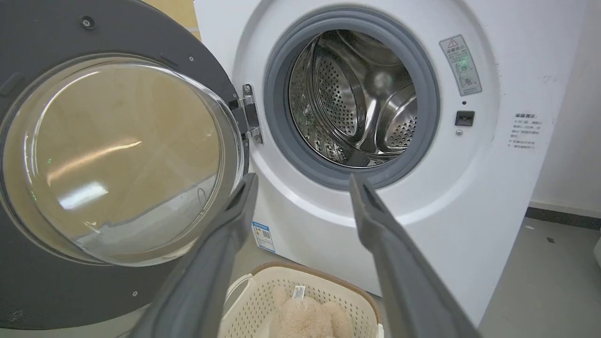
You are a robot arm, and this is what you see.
Comparing the spot at pixel column 227, row 22 and the spot at pixel column 443, row 75, the more distant object is the spot at pixel column 227, row 22.
Comparing the spot at pixel column 475, row 280 and the spot at pixel column 544, row 256, the more distant object is the spot at pixel column 544, row 256.
Comparing the spot at pixel column 381, row 16 and the spot at pixel column 331, row 168, the more distant object is the spot at pixel column 331, row 168.
